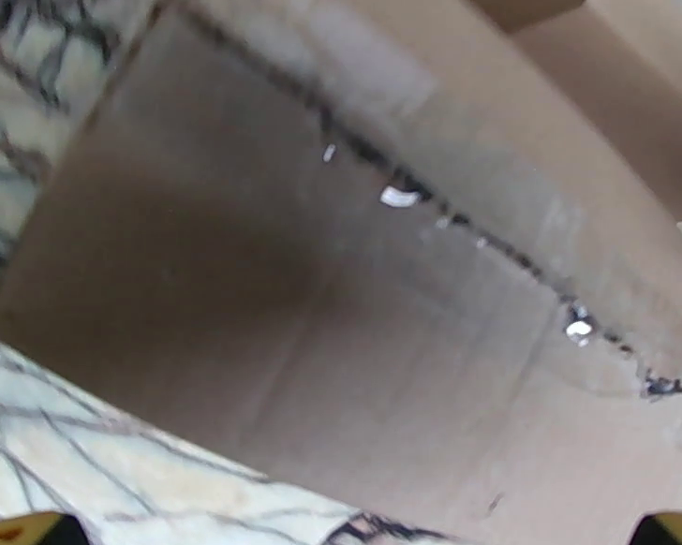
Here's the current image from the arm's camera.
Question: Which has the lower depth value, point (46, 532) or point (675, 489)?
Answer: Going with point (46, 532).

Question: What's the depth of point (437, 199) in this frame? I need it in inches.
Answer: Close to 5.6 in.

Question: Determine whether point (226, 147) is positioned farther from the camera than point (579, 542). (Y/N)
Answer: N

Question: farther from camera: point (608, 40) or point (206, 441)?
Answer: Point (608, 40), I'd say.

